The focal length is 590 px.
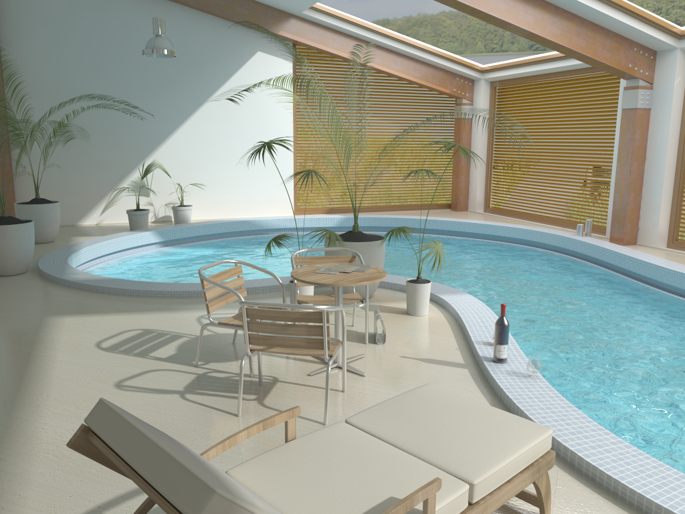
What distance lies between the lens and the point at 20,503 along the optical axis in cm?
276

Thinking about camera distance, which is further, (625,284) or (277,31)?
(277,31)

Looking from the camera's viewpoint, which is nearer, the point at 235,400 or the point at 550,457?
the point at 550,457

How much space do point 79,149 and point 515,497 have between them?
1076 cm

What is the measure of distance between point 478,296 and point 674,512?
497 cm

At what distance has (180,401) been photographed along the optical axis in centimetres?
383

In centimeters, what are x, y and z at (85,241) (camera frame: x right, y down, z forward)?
(-403, -25, 932)

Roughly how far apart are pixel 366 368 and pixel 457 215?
968 centimetres

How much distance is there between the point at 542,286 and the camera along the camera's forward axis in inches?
317

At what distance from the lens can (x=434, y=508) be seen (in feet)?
6.49

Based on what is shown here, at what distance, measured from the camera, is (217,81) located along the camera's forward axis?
12.0 m

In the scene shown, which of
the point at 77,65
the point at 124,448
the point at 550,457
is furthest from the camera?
the point at 77,65

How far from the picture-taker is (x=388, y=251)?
1051 cm

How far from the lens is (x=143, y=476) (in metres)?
1.54

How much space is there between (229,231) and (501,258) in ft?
17.1

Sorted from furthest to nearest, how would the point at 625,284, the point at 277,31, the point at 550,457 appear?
1. the point at 277,31
2. the point at 625,284
3. the point at 550,457

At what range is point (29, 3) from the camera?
10.6 metres

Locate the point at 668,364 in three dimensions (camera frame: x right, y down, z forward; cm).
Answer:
(288, 95, 525)

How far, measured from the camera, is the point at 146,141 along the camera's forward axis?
38.4ft

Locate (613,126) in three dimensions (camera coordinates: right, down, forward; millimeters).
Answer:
(4894, -2347, 10702)

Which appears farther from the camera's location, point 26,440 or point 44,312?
point 44,312

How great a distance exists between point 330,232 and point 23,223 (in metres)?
4.10

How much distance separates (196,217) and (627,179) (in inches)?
320
